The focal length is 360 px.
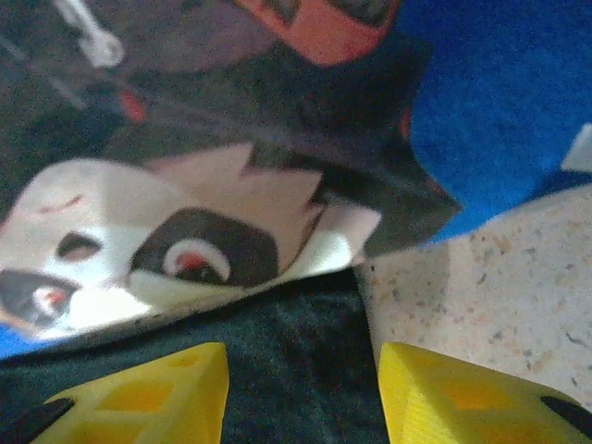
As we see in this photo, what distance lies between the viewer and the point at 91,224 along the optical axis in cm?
6.0

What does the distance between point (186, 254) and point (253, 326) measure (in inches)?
2.41

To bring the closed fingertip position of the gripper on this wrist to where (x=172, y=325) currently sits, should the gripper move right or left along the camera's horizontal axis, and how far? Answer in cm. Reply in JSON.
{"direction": "left", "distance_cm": 4.4}

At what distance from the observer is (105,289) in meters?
0.068

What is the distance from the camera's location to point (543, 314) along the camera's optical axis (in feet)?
0.330

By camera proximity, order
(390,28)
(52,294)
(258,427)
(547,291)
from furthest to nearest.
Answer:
(258,427) → (547,291) → (52,294) → (390,28)

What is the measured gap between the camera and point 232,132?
51mm

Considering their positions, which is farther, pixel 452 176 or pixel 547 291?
pixel 547 291

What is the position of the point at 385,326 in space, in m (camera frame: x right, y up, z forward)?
(0.026, -0.030, 0.108)

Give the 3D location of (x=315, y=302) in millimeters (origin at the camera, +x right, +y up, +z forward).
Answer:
(6, -23, 111)

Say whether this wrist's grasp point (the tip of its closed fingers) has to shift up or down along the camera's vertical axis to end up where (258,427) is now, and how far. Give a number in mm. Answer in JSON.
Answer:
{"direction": "down", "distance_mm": 34}

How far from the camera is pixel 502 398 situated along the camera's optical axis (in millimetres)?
64

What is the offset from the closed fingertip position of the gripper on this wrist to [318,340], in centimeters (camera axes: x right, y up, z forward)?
(0.5, -0.1, 2.0)

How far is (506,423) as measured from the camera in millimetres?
57

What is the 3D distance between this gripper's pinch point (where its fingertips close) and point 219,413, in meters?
0.024

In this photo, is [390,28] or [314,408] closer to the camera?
[390,28]

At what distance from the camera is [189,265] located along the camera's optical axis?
0.207 ft

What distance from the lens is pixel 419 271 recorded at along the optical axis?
4.06 inches

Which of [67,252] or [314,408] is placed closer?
[67,252]

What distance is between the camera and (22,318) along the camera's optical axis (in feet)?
0.246

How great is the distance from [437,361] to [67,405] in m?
0.071

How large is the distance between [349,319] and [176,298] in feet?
0.190

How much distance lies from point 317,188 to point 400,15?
0.080 feet

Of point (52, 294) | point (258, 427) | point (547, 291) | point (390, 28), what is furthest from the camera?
point (258, 427)

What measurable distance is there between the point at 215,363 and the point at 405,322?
0.057 meters

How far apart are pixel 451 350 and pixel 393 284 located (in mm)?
27

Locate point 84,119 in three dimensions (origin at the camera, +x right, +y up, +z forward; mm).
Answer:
(-32, 16, 53)
